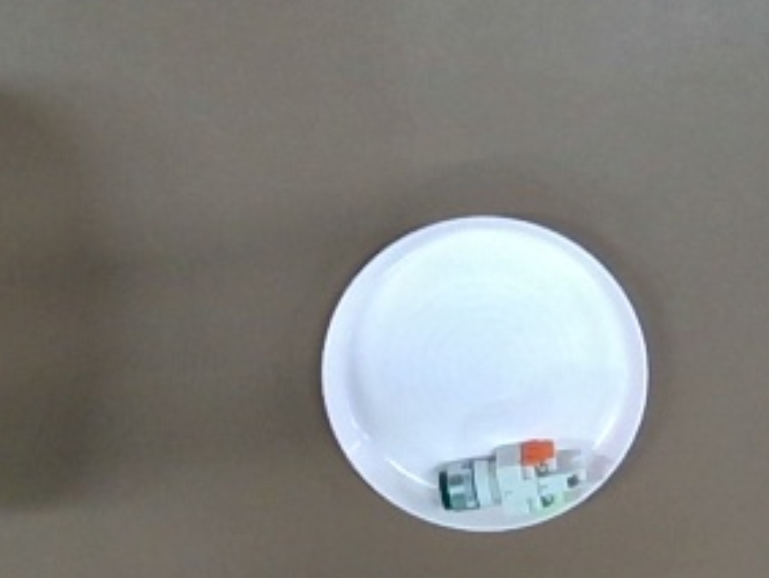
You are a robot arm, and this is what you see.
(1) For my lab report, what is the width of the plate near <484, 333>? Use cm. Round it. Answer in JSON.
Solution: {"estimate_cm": 19}
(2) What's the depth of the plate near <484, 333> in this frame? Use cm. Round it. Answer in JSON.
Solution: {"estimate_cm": 61}
